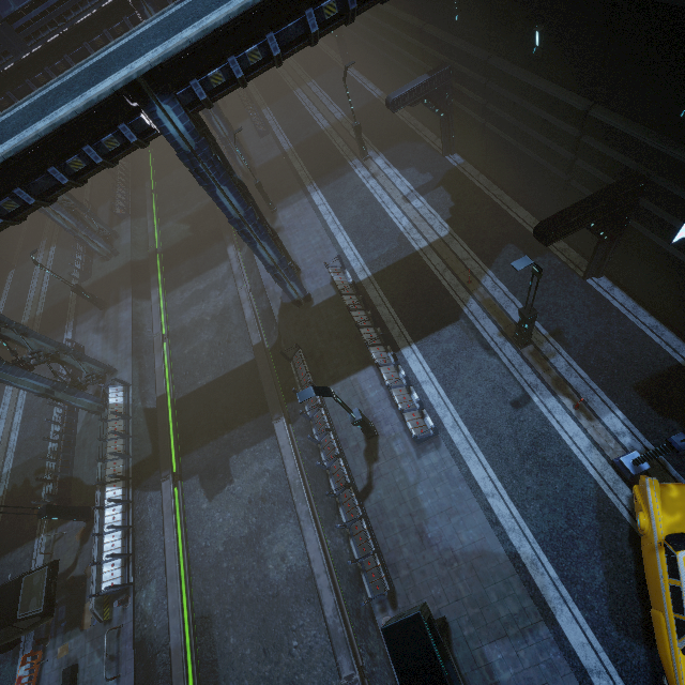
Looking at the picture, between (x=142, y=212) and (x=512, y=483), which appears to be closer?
(x=512, y=483)

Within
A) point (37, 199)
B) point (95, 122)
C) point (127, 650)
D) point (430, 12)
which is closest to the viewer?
point (95, 122)

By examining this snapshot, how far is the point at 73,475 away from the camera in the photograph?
1925 cm

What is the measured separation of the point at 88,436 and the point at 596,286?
2784cm

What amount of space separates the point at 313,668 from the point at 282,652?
4.44ft

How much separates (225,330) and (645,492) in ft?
69.9

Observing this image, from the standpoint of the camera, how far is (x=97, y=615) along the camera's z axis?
1454 centimetres

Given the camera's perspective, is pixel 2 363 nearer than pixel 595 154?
No

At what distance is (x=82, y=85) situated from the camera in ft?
34.9

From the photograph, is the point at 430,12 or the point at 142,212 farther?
the point at 142,212

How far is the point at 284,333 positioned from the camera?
19.2 meters

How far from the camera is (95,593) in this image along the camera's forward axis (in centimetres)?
1430

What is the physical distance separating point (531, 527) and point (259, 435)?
12554 millimetres

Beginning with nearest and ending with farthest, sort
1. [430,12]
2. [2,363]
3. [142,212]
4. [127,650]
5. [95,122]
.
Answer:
[95,122] → [127,650] → [2,363] → [430,12] → [142,212]

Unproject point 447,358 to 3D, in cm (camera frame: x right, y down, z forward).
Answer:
(476, 70, 1548)

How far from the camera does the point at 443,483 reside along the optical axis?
43.2 feet

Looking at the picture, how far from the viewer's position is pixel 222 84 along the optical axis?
1097cm

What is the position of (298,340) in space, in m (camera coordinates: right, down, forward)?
(-2.42, -0.09, 18.67)

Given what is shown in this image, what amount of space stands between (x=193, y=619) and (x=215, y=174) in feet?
59.8

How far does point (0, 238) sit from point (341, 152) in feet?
122

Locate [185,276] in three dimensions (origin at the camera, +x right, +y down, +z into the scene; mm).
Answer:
(-12146, -5099, 26531)

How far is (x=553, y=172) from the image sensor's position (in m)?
14.7

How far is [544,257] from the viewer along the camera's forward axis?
16312 mm
